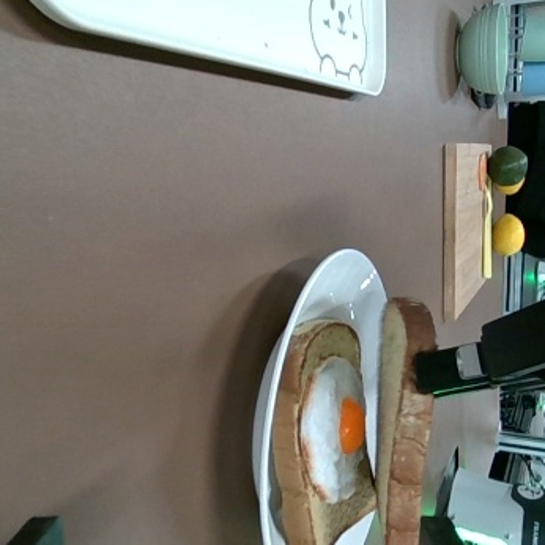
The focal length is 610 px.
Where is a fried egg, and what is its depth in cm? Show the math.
Position in the image: (333, 418)
Endpoints: (333, 356), (333, 501)
Size in pixels = 501 - 356 = 145 px
Actual size ~ 8.7 cm
Distance from the camera = focal length * actual size / size in pixels = 610 * 8.7 / 145 = 36.6 cm
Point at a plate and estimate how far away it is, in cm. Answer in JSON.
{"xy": [344, 292], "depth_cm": 40.0}
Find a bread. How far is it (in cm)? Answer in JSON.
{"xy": [407, 328], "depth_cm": 36.6}
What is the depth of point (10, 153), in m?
0.19
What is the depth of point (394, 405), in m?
0.36
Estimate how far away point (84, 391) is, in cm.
22.7
